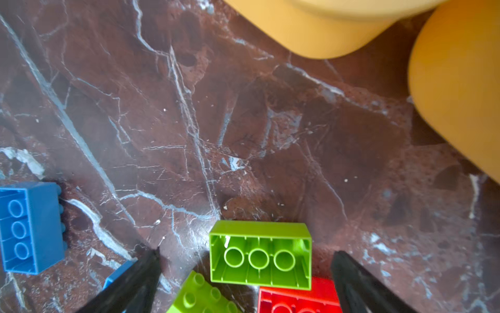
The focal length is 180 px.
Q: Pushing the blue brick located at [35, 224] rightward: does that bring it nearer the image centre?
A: yes
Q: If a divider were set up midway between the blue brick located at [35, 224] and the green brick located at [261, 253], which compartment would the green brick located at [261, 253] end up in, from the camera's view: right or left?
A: right
